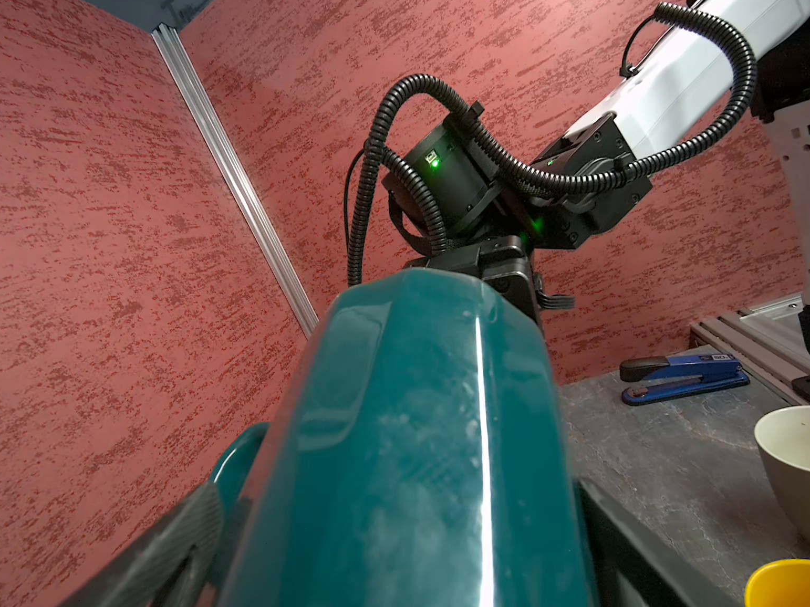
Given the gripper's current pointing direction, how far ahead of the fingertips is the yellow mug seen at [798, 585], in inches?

2.7 in ahead.

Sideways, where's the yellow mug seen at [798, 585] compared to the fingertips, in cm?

Something like 27.4 cm to the right.

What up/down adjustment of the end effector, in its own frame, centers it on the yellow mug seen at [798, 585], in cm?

It's 18.3 cm down.

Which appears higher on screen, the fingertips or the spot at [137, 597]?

The fingertips are higher in the shot.

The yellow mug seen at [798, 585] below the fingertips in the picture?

Yes.

